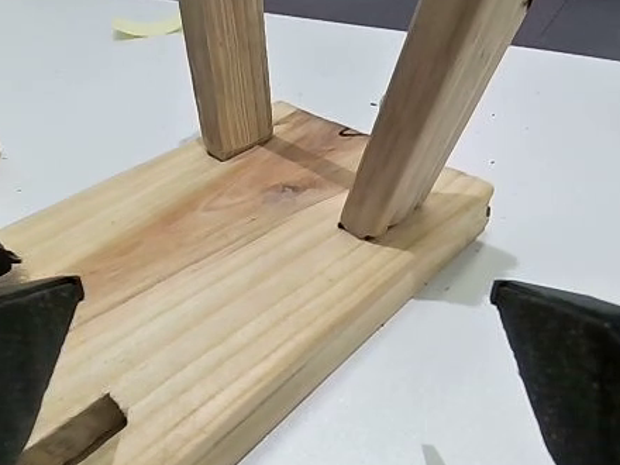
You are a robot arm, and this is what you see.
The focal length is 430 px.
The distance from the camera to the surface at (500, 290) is 92 mm.
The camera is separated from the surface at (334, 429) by 132 mm.
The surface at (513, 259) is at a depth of 188 mm.
